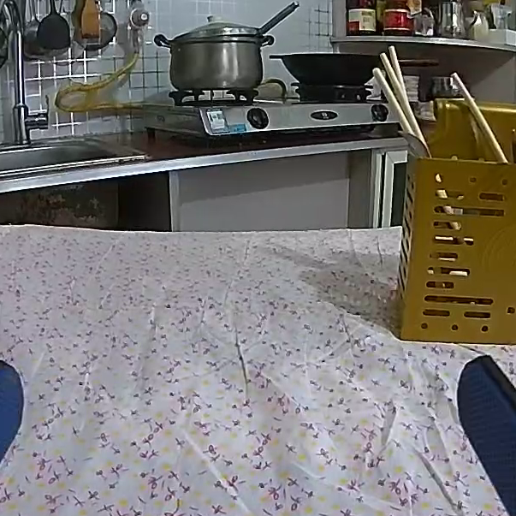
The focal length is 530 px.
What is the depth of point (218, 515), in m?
0.205
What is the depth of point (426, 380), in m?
0.302
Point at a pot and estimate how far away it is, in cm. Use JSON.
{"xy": [216, 56], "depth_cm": 129.9}
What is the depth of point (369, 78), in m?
1.559
